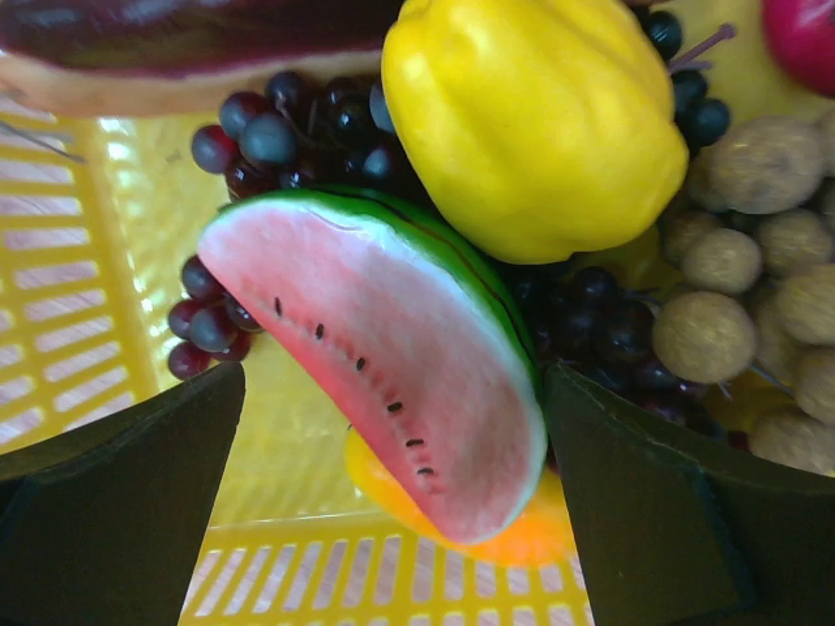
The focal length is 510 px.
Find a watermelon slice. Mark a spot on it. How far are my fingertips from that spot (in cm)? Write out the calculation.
Where the fingertips would meet: at (391, 376), depth: about 14.9 cm
Watermelon slice: at (381, 300), depth: about 15.3 cm
Forward = object depth - fingertip depth = 15.3 - 14.9 = 0.4 cm
Right of the fingertips: about -0.3 cm
Down from the fingertips: about -2.2 cm
Distance = sqrt(forward^2 + right^2 + down^2) = sqrt(0.4^2 + (-0.3)^2 + (-2.2)^2) = 2.3 cm
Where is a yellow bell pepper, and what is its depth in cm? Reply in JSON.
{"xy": [531, 104], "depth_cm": 12.6}
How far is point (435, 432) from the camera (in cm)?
16.8
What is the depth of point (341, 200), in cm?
15.0
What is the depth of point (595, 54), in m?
0.127
